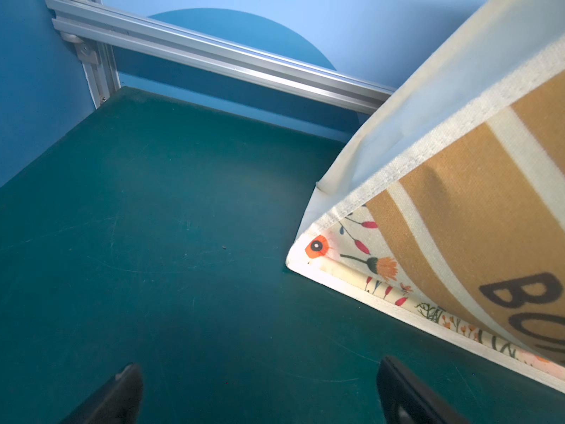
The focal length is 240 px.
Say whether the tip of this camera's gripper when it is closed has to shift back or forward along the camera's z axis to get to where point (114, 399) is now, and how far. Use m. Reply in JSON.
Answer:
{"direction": "back", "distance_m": 0.027}

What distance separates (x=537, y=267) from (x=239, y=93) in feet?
1.193

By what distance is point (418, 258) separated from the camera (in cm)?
16.5

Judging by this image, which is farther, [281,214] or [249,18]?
[249,18]

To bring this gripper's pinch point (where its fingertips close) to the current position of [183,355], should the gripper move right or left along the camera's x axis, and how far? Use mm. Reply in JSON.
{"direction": "left", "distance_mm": 56}

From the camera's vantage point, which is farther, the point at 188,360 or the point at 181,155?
the point at 181,155

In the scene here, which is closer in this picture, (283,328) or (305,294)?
(283,328)

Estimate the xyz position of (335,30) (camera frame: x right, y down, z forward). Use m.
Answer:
(0.069, -0.227, 0.337)

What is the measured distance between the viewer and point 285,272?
21.3 cm

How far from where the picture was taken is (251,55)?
30.5cm

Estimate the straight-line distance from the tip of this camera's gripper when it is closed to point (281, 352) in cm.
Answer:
8.7

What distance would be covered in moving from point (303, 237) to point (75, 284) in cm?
17.4

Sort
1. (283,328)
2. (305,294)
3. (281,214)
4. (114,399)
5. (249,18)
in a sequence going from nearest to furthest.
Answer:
(114,399) → (283,328) → (305,294) → (281,214) → (249,18)

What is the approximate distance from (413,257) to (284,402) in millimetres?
123

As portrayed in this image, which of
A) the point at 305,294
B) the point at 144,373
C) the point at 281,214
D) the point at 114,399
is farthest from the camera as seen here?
the point at 281,214

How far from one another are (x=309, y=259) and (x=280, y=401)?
3.87 inches

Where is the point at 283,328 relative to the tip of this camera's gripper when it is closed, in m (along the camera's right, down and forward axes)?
(0.010, 0.030, 0.088)

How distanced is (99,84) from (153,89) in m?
0.072

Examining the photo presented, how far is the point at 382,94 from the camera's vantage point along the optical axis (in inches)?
13.21

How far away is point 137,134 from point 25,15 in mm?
154

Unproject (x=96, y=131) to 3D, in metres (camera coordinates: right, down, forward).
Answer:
(-0.219, -0.088, 0.261)

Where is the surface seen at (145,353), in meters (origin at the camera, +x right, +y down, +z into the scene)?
(-0.089, 0.086, 0.142)

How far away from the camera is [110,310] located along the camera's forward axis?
0.496ft

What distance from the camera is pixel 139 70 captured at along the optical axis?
34.0 cm

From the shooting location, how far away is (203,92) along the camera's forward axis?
0.363 meters

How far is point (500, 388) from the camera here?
20.5 cm

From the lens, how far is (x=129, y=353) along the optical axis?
0.455ft
